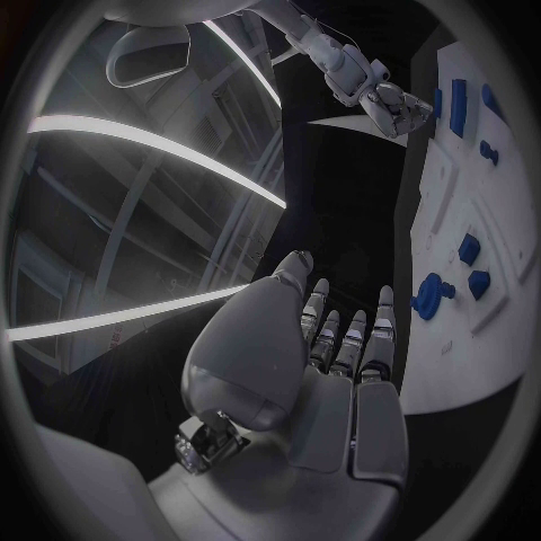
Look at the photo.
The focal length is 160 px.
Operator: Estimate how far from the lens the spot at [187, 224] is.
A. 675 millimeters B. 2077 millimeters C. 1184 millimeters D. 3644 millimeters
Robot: B
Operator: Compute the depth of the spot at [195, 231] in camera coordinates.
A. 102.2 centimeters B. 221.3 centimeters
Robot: B
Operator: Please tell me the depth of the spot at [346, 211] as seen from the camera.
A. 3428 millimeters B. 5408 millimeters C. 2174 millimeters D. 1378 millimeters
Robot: D
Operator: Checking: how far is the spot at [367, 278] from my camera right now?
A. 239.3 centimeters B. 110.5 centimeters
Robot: B
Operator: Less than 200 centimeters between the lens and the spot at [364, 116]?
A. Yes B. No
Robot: A
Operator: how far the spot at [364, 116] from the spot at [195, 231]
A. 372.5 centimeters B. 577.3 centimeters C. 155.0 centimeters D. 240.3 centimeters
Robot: D
